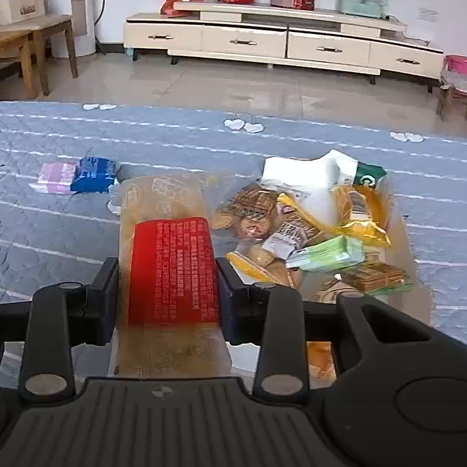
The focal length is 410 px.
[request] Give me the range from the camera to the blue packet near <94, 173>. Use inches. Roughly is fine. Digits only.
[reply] 20
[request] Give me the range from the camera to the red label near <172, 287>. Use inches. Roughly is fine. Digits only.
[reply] 5
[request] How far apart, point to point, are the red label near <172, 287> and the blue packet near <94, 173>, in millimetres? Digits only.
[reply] 390
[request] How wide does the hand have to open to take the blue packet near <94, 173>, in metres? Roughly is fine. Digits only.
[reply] 0.05
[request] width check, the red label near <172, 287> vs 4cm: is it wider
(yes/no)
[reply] no
